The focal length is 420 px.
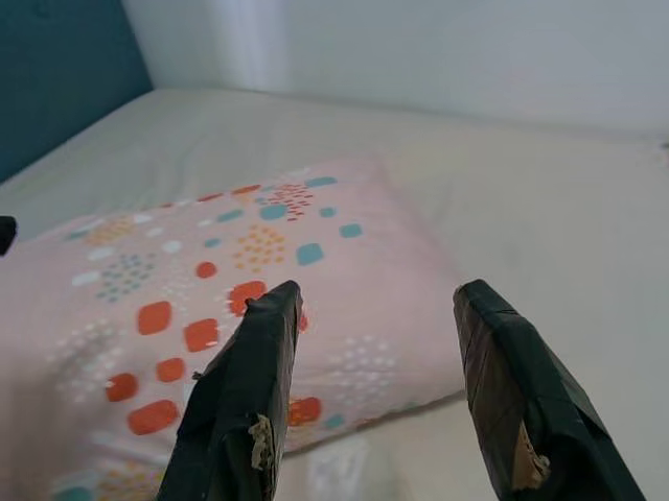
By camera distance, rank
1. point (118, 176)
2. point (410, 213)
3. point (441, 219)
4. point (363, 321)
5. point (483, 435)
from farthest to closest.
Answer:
point (118, 176)
point (441, 219)
point (410, 213)
point (363, 321)
point (483, 435)

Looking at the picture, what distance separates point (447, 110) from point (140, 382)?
80.8cm

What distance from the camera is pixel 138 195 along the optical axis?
0.810m

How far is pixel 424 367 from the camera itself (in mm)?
376

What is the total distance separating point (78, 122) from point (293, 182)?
808 mm

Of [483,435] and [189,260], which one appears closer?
[483,435]

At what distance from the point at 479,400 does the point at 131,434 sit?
1.095 ft

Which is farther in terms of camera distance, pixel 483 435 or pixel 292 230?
pixel 292 230

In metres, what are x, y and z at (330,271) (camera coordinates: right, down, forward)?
(-0.005, 0.025, 0.398)

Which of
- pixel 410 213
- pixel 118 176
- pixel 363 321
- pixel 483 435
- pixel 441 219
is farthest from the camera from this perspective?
pixel 118 176

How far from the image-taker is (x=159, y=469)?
346 millimetres

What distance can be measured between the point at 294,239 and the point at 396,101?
2.108 feet

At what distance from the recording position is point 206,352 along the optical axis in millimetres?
354

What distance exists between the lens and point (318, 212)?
45.0 cm

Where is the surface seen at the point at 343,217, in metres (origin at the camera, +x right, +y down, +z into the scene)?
(0.007, -0.028, 0.446)

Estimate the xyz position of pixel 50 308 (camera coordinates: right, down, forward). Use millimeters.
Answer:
(-258, 58, 382)

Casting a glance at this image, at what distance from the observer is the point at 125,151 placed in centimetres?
92.7

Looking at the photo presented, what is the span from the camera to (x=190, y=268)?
401 millimetres

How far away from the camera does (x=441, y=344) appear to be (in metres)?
0.379

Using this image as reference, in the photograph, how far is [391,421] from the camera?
435 mm

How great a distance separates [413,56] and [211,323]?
739 mm

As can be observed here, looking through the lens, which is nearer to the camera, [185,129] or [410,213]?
[410,213]

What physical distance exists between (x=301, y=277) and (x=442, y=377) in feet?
0.513
